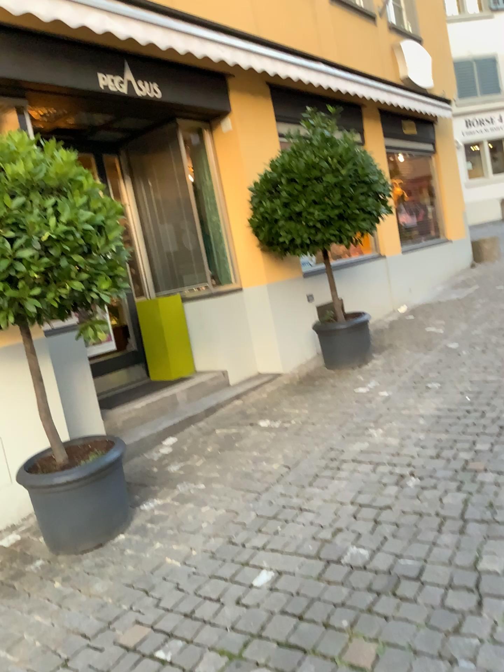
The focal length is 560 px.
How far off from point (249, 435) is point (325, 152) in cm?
246

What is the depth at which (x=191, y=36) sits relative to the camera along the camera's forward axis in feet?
14.8

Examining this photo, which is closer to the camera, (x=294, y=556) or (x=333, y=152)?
(x=294, y=556)

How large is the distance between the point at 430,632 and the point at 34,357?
2.48 m

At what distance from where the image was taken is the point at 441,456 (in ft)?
10.0

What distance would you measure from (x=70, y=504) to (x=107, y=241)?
1.31 meters

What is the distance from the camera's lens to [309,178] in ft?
15.8

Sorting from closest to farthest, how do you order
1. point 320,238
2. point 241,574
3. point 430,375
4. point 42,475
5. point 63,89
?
point 241,574 < point 42,475 < point 63,89 < point 430,375 < point 320,238

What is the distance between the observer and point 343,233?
4.85m

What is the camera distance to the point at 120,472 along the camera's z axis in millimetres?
2992

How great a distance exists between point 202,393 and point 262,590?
279cm

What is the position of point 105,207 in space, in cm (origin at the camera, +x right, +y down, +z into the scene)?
(-70, -58, 269)

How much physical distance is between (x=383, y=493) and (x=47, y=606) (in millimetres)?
1626

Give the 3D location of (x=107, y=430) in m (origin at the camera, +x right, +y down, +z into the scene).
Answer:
(-1.10, 0.78, 4.32)

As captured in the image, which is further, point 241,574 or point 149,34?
point 149,34

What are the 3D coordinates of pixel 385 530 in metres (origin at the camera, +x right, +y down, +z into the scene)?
(0.59, 0.88, 2.46)

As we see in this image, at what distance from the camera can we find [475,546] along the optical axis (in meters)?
2.24

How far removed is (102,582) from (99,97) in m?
3.36

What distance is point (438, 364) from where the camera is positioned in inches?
187

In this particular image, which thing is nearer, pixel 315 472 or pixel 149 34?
pixel 315 472

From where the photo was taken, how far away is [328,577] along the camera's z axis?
2223 millimetres

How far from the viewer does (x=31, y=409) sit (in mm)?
3459

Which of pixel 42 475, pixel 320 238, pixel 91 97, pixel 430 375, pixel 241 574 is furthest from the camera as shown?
pixel 320 238
